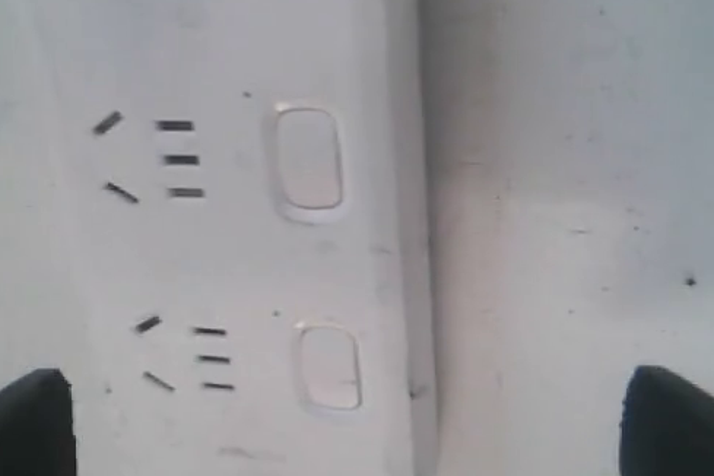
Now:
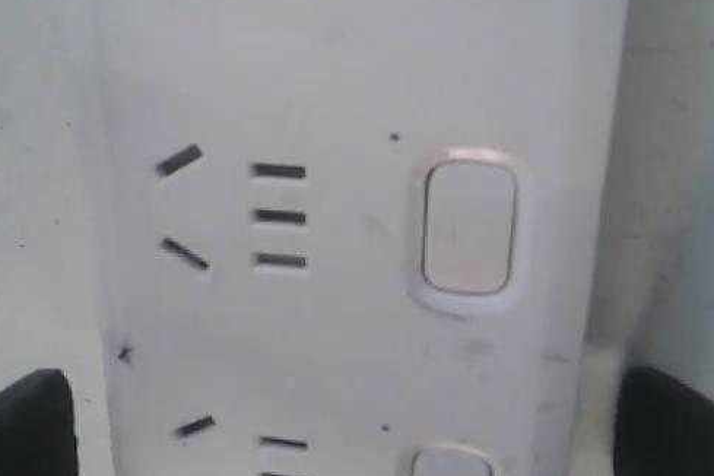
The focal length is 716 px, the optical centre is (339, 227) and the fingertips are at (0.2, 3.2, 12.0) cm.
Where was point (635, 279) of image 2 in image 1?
[481, 200]
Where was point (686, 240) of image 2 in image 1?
[510, 166]
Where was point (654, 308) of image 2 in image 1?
[499, 222]
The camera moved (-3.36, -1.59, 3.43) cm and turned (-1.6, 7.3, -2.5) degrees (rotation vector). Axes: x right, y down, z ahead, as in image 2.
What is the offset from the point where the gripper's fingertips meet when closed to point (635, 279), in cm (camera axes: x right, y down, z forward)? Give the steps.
Same point in image 1: (481, 200)
Lens distortion: small
With the camera's turn undone = (481, 200) rotated by (1.6, -7.3, 2.5) degrees = (390, 185)
Parallax in x = 390 − 635 = -245 px
Pixels from centre = 390 − 339 = 51 px
Depth = (focal length × move right − pixels from centre × move ahead) ÷ parallax = (716 × (-3.36) − 51 × 3.43) ÷ (-245) = (-2405.76 − 174.93) ÷ (-245) = -2580.69 ÷ (-245) = 10.5 cm
Right of the camera = (x − centre x) × depth ÷ focal length = (635 − 339) × 10.5 ÷ 716 = 4.3 cm
Down from the camera = (y − centre y) × depth ÷ focal length = (279 − 227) × 10.5 ÷ 716 = 0.8 cm
Offset = (right, down, depth) − fingertips = (4.3, 0.8, 10.5) − (0.2, 3.2, 12.0) = (4.1, -2.4, -1.5) cm
Is that point where the fingertips would close? no
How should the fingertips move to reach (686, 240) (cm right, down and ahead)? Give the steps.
Same point in image 1: (510, 166)
Lens distortion: small
With the camera's turn undone = (510, 166) rotated by (1.6, -7.3, 2.5) degrees = (419, 153)
Parallax in x = 419 − 686 = -267 px
Pixels from centre = 419 − 339 = 80 px
Depth = (focal length × move right − pixels from centre × move ahead) ÷ parallax = (716 × (-3.36) − 80 × 3.43) ÷ (-267) = (-2405.76 − 274.4) ÷ (-267) = -2680.16 ÷ (-267) = 10.0 cm
Right of the camera = (x − centre x) × depth ÷ focal length = (686 − 339) × 10.0 ÷ 716 = 4.8 cm
Down from the camera = (y − centre y) × depth ÷ focal length = (240 − 227) × 10.0 ÷ 716 = 0.2 cm
Offset = (right, down, depth) − fingertips = (4.8, 0.2, 10.0) − (0.2, 3.2, 12.0) = (4.6, -3.0, -2.0) cm
Is that point where the fingertips would close? no
